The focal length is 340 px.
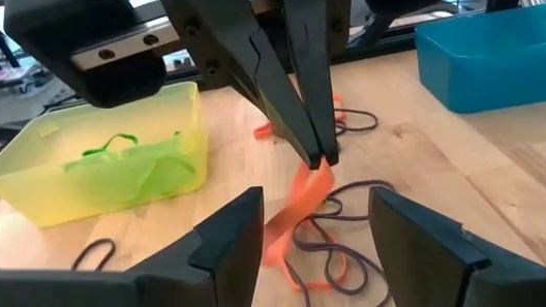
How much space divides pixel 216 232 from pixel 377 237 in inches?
1.96

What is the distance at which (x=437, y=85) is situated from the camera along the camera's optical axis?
37.3cm

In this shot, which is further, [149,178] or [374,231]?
[149,178]

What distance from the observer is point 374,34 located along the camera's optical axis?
50.4 cm

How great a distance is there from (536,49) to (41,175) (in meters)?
0.455

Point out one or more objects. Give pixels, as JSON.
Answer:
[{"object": "orange band", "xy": [300, 203]}]

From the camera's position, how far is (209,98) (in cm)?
50.1

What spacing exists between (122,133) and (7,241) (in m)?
0.151

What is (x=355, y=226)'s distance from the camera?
10.01 inches

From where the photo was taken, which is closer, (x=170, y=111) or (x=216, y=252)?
(x=216, y=252)

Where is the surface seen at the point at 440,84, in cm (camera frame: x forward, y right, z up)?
(36.6, 18.7, 7.8)

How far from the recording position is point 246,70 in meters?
0.118

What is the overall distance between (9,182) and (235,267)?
0.984 feet

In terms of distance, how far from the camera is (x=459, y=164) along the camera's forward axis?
0.287 m

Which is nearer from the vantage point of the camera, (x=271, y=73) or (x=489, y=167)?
(x=271, y=73)

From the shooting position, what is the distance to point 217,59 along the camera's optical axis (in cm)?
14.7

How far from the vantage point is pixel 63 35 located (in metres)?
0.132

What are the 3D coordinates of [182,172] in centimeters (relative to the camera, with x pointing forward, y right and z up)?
(31.2, -8.3, -1.7)
